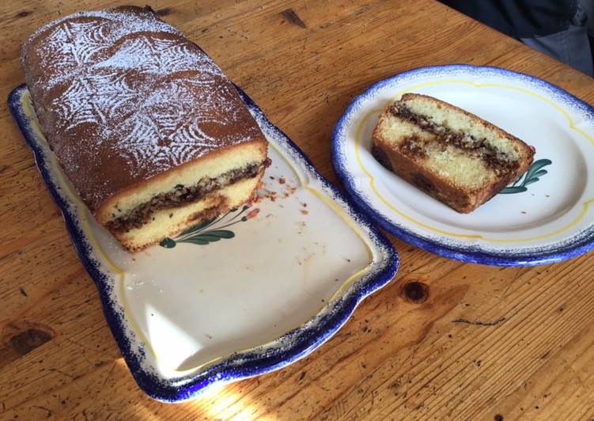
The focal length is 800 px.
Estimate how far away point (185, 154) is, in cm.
46.0
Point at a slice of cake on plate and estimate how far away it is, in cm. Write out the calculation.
Location: (448, 150)
Edges: (376, 125), (519, 176)
Apparent size = √((519 - 376)² + (176 - 125)²) = 152 px
Real size ≈ 9.9 cm
Depth = focal length · real size / apparent size = 800 · 9.9 / 152 = 52.1 cm
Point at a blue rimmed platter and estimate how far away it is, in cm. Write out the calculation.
Location: (227, 272)
Edges: (85, 266), (388, 278)
Apparent size = √((388 - 85)² + (278 - 266)²) = 303 px
Real size ≈ 17.8 cm
Depth = focal length · real size / apparent size = 800 · 17.8 / 303 = 47.0 cm
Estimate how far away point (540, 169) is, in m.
0.53
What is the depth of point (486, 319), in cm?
45.3
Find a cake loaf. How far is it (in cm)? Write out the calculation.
Location: (142, 123)
Edges: (47, 25), (225, 210)
Apparent size = √((225 - 47)² + (210 - 25)²) = 257 px
Real size ≈ 15.6 cm
Depth = focal length · real size / apparent size = 800 · 15.6 / 257 = 48.6 cm
